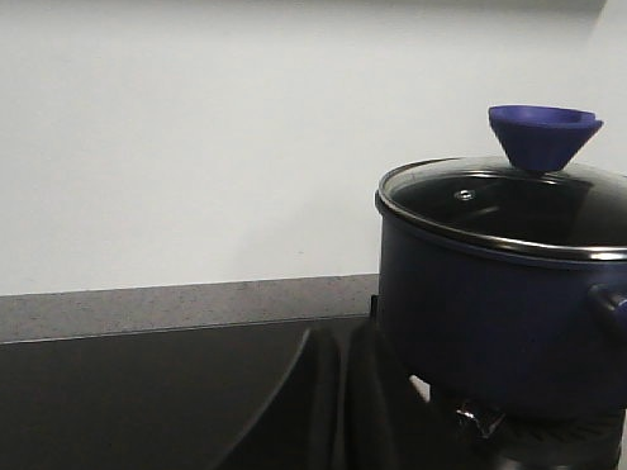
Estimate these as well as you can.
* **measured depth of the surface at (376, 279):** 61.0 centimeters.
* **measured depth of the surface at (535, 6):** 56.7 centimeters.
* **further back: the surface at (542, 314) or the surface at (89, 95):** The surface at (89, 95).
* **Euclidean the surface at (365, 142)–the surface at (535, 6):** 20.5 centimeters.
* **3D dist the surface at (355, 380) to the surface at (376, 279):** 51.7 centimeters.
